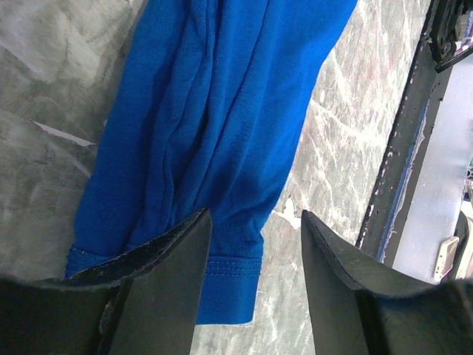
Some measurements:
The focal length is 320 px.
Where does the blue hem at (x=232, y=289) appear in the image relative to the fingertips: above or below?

below

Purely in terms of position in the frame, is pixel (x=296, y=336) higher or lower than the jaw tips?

lower

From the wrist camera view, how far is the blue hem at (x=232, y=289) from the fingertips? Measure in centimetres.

3.8

